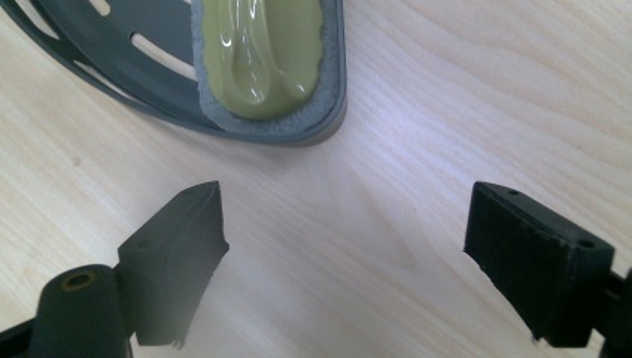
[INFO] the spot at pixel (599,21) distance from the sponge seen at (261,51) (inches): 7.2
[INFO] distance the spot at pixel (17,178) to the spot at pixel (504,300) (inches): 12.6
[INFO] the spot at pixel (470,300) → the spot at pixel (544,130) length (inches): 4.2
